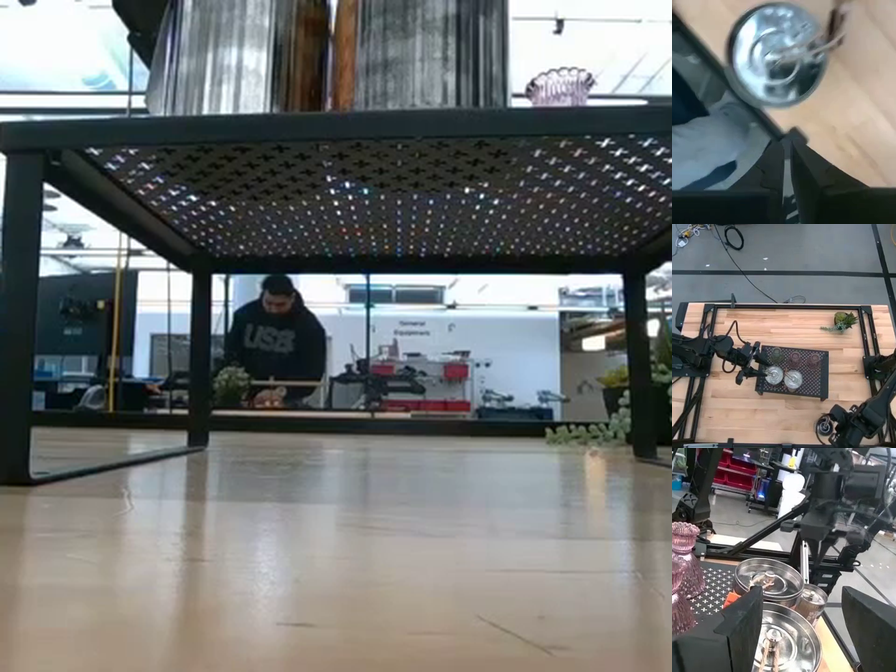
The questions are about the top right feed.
Prompt: alignment move for the holder seen at (779, 53), in millimetres? Roughly is fine. Count left and down as positive.
Response: [3, -45]

Prompt: Forward distance along the gripper's axis, fingertips to the holder seen at (779, 53), in millimetres? Roughly is fine.
Response: 51

